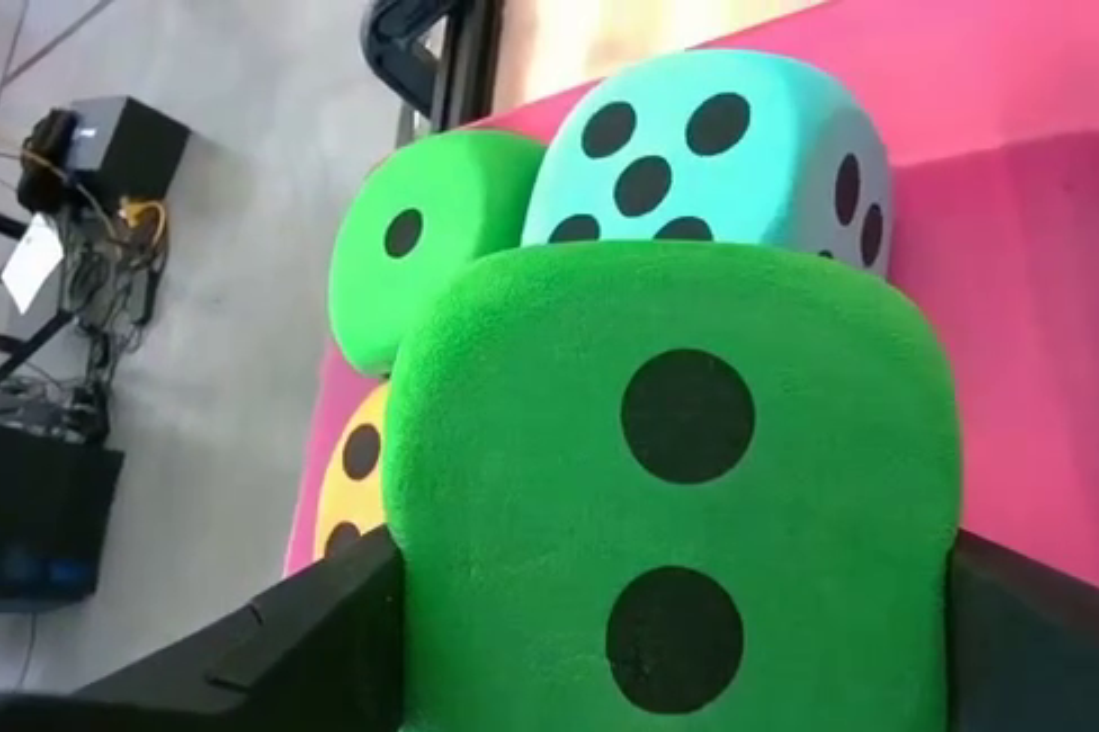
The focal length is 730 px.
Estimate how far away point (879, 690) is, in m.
0.087
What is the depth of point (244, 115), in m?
2.493
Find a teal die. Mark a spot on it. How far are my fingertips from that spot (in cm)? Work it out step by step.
Where the fingertips would meet: pixel (668, 540), depth ≈ 11.0 cm
Teal die: pixel (719, 156), depth ≈ 17.3 cm
Ahead = object depth - fingertip depth = 17.3 - 11.0 = 6.3 cm
Right of the fingertips ≈ 1.8 cm
Down from the fingertips ≈ -8.0 cm
Straight-line distance = sqrt(ahead^2 + right^2 + down^2) = sqrt(6.3^2 + 1.8^2 + (-8.0)^2) = 10.3 cm
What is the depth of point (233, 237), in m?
2.333
